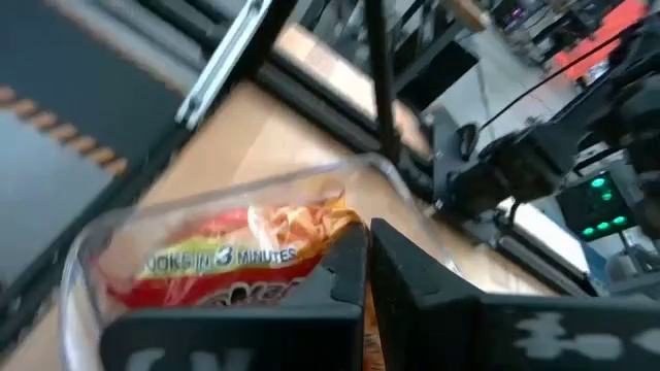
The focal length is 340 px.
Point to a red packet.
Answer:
(222, 267)

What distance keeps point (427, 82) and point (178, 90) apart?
77.43 inches

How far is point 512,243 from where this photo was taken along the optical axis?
517 millimetres

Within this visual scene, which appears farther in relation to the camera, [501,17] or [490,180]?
[501,17]

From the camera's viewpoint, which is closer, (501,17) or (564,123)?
(564,123)

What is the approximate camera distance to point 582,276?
0.593 meters

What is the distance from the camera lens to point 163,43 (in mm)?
356

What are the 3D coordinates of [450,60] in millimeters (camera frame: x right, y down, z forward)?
(701, -740, 1949)

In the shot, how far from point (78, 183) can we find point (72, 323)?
0.323 feet

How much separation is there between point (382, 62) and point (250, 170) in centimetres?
17.6

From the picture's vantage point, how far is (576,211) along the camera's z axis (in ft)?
9.198

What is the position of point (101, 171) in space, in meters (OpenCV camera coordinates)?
(-0.176, -0.011, 0.255)

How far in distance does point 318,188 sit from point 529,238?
0.407 m

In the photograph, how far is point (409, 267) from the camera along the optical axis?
74mm

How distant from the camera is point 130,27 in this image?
1.131 feet

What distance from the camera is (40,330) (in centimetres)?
19.1

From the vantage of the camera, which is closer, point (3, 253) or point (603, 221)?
point (3, 253)

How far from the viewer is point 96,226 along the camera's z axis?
0.234m
